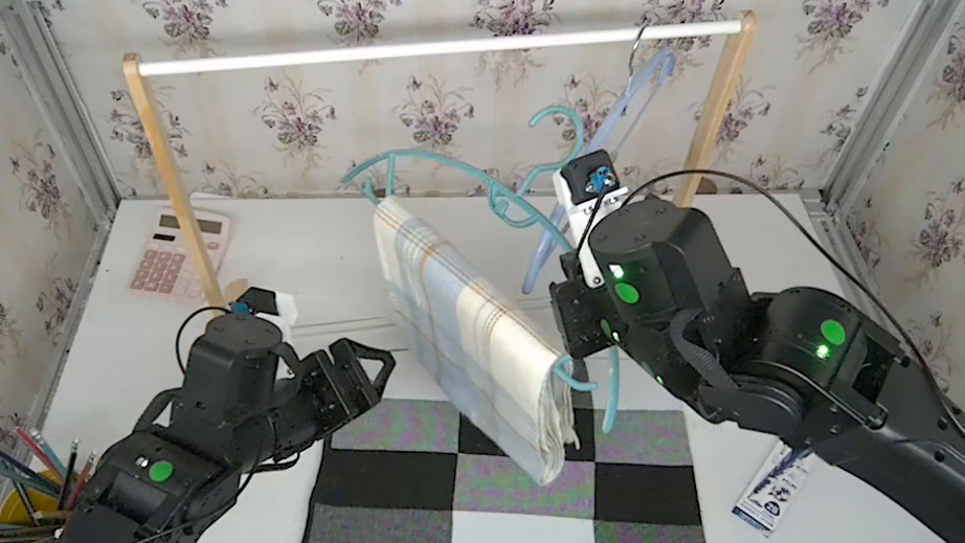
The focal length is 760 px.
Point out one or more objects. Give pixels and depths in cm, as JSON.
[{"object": "yellow pencil cup", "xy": [25, 495], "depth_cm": 80.2}, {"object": "pink calculator", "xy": [164, 267], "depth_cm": 111.7}]
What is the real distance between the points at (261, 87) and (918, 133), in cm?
95.2
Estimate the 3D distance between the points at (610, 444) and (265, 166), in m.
0.682
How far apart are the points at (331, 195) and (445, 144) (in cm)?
20.9
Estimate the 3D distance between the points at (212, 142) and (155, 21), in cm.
20.9
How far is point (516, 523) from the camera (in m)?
0.885
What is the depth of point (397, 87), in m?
1.138
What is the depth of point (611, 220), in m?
0.472
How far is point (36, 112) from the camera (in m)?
1.080
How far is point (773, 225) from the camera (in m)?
0.538
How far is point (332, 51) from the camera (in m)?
0.727
